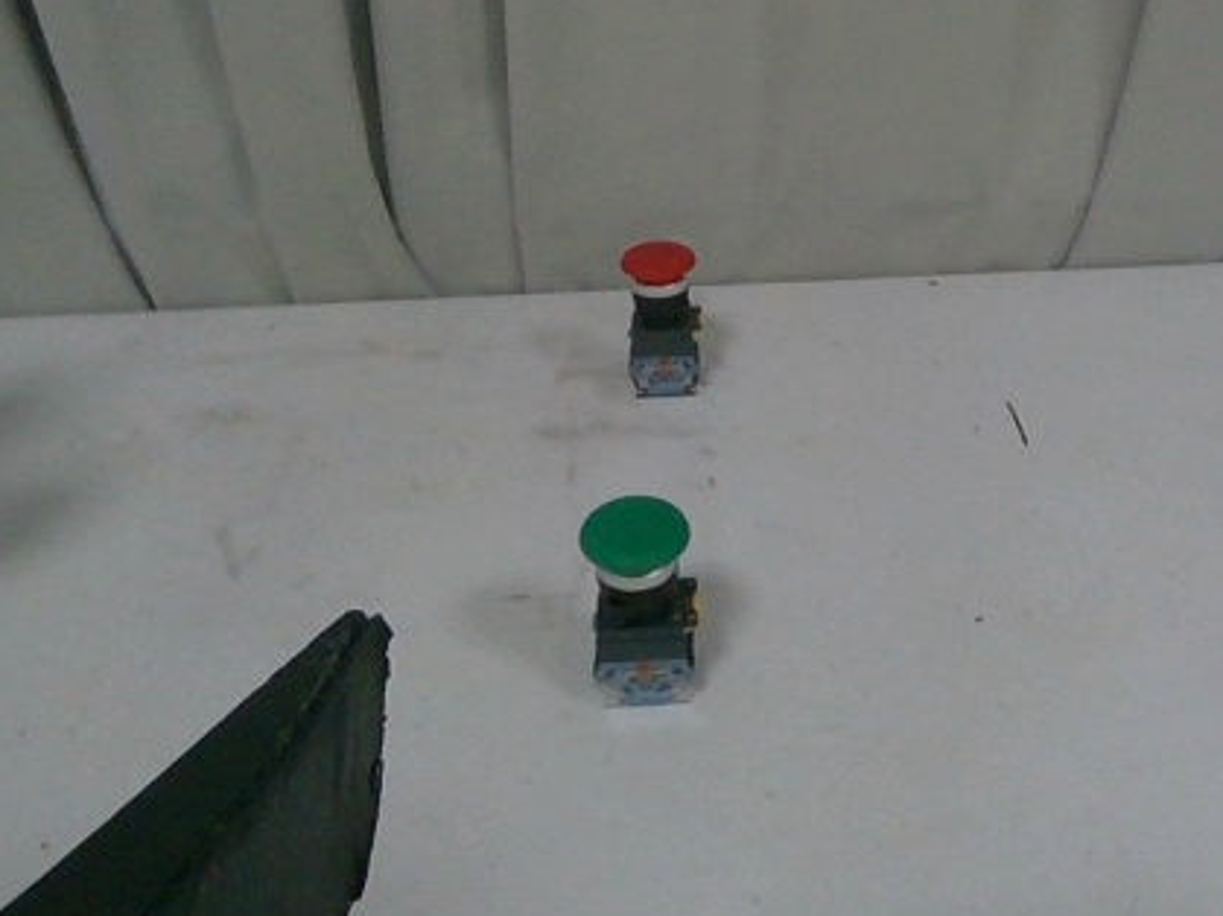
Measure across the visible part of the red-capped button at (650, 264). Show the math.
Real size ≈ 3.6 cm
Opposite edges: (623, 264), (696, 264)
Size in pixels = 696 − 623 = 73 px
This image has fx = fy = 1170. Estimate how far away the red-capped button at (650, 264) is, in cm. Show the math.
Distance = focal length × real size / size in pixels = 1170 × 3.6 / 73 = 57.7 cm
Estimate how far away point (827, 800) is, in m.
0.392
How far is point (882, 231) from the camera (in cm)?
69.1
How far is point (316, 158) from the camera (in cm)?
64.1
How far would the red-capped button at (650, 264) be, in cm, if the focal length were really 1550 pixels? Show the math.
Distance = focal length × real size / size in pixels = 1550 × 3.6 / 73 = 76.4 cm
